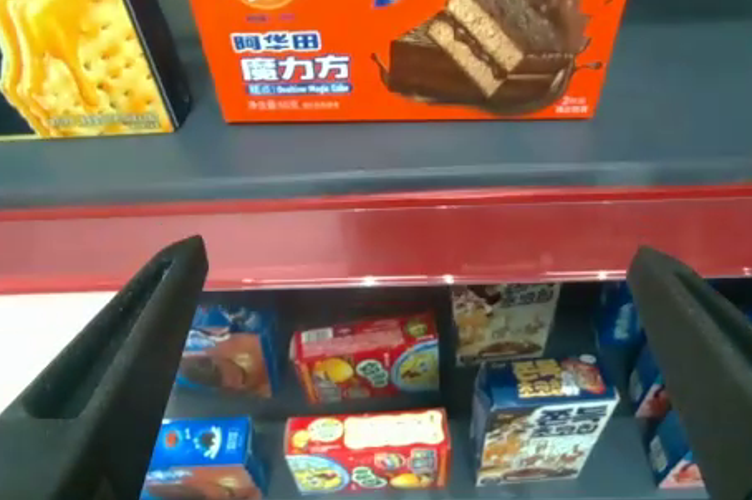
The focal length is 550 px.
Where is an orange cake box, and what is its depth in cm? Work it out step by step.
Location: (328, 53)
Edge pixels: (206, 54), (610, 54)
Size in the image = 610 − 206 = 404 px
Real size ≈ 16.5 cm
Distance from the camera = focal length × real size ÷ size in the image = 550 × 16.5 ÷ 404 = 22.5 cm
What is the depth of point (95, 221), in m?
0.22
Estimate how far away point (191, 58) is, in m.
0.28
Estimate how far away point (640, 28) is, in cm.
28.4
